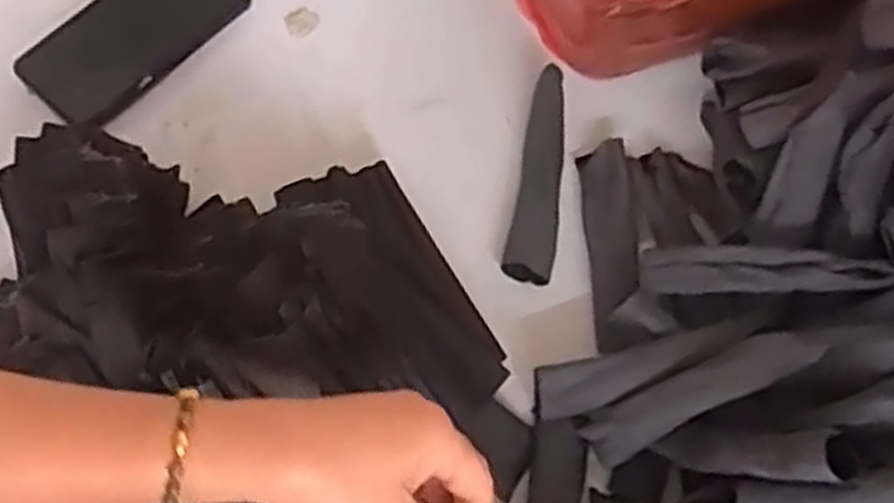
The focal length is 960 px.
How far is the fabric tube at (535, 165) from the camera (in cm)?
66.1
